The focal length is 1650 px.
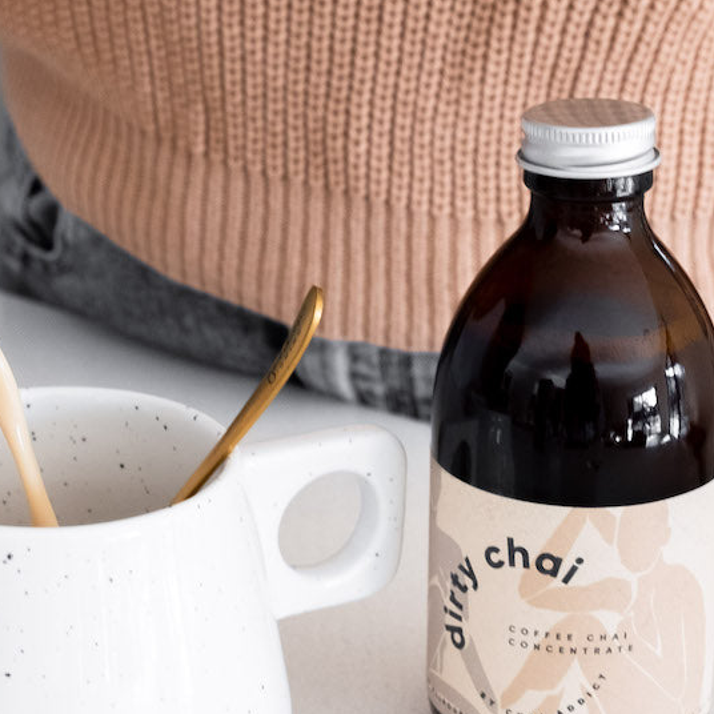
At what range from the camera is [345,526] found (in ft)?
2.02

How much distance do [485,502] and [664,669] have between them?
0.07 meters

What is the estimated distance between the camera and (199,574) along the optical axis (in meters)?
0.41

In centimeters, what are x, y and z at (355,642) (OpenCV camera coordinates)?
(0, 10, 55)

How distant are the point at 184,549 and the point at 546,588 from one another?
10cm

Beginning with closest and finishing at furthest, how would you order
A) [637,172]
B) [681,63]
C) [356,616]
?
[637,172]
[356,616]
[681,63]

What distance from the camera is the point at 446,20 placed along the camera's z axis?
68 centimetres

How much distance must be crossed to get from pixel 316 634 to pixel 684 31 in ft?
0.95

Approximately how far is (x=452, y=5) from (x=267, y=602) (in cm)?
32

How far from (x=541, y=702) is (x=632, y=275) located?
0.12 m

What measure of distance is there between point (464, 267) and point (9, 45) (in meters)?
0.25

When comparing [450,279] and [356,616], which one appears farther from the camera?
[450,279]

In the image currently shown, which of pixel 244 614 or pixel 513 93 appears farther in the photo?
pixel 513 93

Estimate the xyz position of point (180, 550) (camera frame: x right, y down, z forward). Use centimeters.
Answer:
(-4, 5, 40)

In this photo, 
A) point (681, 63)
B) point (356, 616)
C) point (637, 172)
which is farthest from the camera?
point (681, 63)

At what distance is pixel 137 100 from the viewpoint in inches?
28.9

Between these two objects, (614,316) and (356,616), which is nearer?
(614,316)

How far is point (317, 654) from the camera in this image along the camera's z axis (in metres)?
0.54

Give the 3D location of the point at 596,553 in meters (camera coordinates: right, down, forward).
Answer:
(0.06, 0.05, 0.43)

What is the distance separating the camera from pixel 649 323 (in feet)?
1.43

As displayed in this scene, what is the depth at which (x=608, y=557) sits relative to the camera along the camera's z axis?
1.41 feet

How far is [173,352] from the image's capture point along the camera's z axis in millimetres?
790

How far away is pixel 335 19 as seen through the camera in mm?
690
